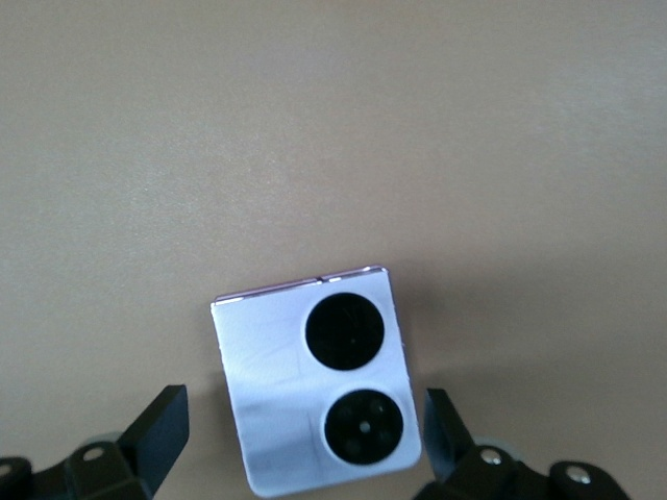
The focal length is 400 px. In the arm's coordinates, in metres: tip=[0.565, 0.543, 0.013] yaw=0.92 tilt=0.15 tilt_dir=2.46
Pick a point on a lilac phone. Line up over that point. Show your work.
Lilac phone: pixel (318, 391)
Where the gripper would land: (309, 398)
Gap right in the image ≈ 0.004 m
Gap up in the image ≈ 0.004 m
Image right, in the arm's axes = (cos(yaw), sin(yaw)) = (cos(0.92), sin(0.92)) = (0.606, 0.796)
Image up, in the arm's axes = (-sin(yaw), cos(yaw)) = (-0.796, 0.606)
Move = gap right * image right + gap up * image up = 0.004 * (0.606, 0.796) + 0.004 * (-0.796, 0.606) = (-0.001, 0.006) m
New position = tip + move = (0.565, 0.543) + (-0.001, 0.006) = (0.564, 0.549) m
Distance to move = sqrt((-0.001)^2 + 0.006^2) = 0.006 m
Lined up already (within 0.02 m)? 0.006 < 0.02, so yes
